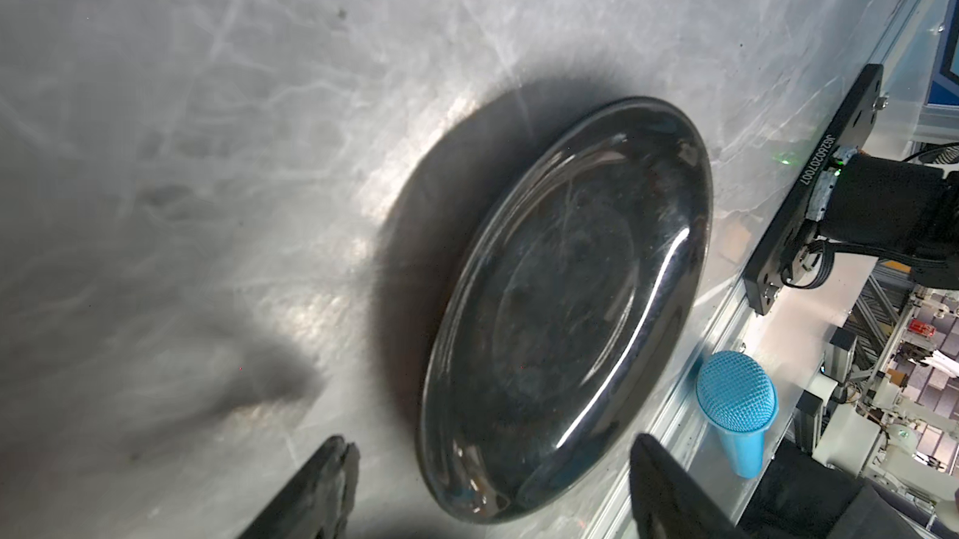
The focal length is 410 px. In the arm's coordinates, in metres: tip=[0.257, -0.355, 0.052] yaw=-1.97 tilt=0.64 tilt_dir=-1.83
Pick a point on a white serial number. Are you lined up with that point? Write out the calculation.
White serial number: pixel (813, 169)
Where the gripper would land, going straight down: (438, 401)
Gap right in the image: about 0.330 m
Gap up in the image: about 0.006 m
Image right, in the arm's axes = (cos(yaw), sin(yaw)) = (cos(-1.97), sin(-1.97)) = (-0.389, -0.921)
Image up, in the arm's axes = (-sin(yaw), cos(yaw)) = (0.921, -0.389)
Move = gap right * image right + gap up * image up = 0.330 * (-0.389, -0.921) + 0.006 * (0.921, -0.389) = (-0.123, -0.306) m
Goal = tip + move = (0.257, -0.355) + (-0.123, -0.306) = (0.134, -0.661) m
Distance to move = sqrt((-0.123)^2 + (-0.306)^2) = 0.330 m
Lined up (within 0.02 m)? 0.330 >= 0.02, so no
